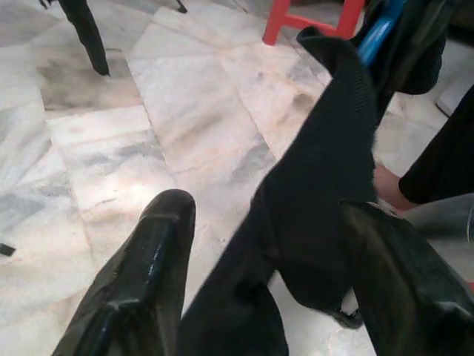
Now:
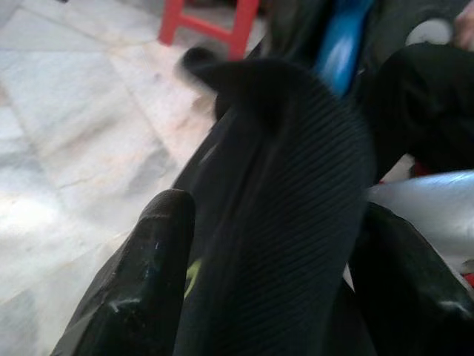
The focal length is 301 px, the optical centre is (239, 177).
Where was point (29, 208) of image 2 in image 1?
[152, 189]
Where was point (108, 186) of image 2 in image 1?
[214, 175]
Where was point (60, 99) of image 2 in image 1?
[178, 97]
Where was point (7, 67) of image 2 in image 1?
[140, 72]
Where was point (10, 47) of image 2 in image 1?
[143, 55]
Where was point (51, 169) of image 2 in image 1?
[169, 157]
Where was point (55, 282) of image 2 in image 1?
hidden
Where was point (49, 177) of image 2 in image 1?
[168, 164]
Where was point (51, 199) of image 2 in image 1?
[169, 182]
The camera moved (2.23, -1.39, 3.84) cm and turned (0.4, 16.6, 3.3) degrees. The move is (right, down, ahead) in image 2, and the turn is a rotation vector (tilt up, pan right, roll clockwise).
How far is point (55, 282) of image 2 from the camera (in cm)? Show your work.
Match in image 1: hidden, so can't triangulate
Estimated depth ≈ 64.4 cm
